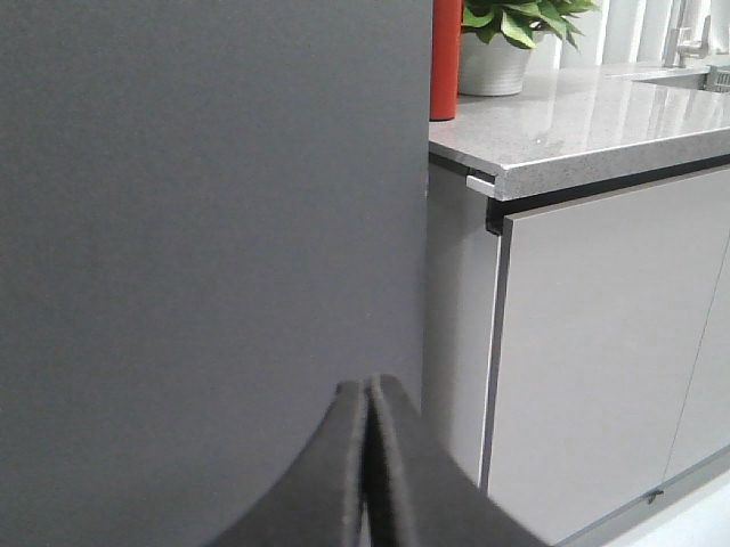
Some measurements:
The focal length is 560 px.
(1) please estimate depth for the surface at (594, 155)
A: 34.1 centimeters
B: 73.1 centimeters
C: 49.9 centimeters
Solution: B: 73.1 centimeters
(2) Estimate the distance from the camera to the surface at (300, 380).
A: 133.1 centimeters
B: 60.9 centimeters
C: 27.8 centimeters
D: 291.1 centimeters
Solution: B: 60.9 centimeters
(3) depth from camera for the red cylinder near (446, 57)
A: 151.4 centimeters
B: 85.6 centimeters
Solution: B: 85.6 centimeters
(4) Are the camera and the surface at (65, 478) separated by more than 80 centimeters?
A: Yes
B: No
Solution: B: No
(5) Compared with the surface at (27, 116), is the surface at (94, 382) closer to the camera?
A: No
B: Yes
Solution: A: No
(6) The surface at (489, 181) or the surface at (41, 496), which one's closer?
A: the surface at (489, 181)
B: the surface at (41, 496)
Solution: B: the surface at (41, 496)
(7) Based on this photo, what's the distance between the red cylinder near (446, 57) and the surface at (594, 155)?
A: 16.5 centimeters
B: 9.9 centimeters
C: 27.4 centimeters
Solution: C: 27.4 centimeters
